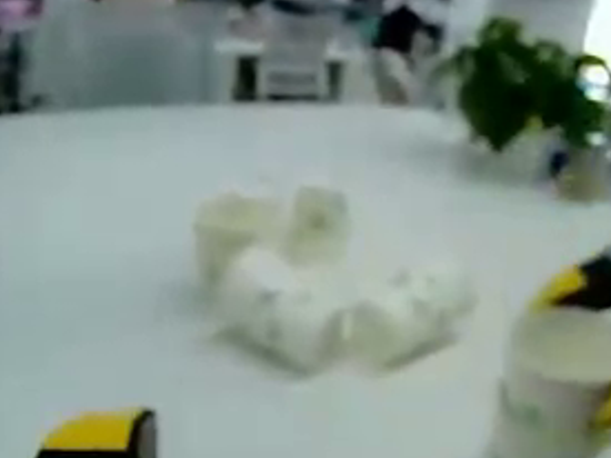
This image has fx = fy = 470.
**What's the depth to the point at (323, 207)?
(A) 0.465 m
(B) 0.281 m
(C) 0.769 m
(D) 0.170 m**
(A) 0.465 m

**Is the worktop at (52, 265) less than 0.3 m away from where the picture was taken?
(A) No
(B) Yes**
(A) No

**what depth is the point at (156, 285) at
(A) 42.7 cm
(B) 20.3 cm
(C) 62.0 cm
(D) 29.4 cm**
(A) 42.7 cm

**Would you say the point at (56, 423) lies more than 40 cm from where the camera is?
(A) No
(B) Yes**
(A) No

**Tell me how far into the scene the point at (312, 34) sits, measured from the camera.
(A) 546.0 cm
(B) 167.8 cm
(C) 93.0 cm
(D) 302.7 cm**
(D) 302.7 cm

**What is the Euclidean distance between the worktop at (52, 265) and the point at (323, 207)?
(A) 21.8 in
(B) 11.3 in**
(B) 11.3 in

